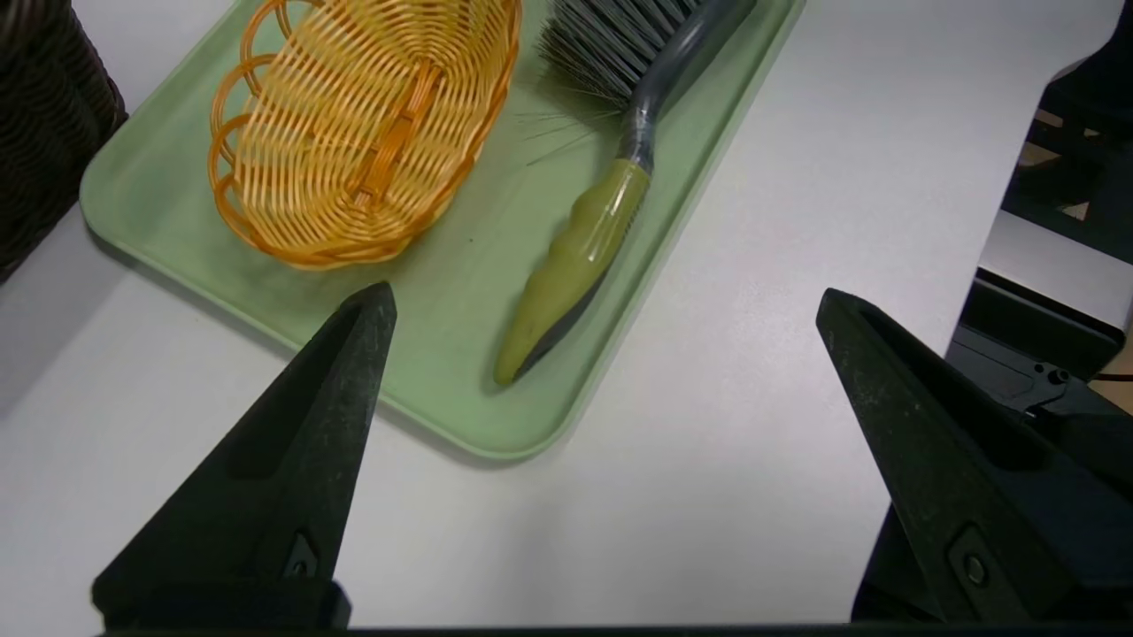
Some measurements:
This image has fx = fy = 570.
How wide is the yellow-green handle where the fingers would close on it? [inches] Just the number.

1.0

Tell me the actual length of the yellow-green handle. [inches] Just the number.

4.5

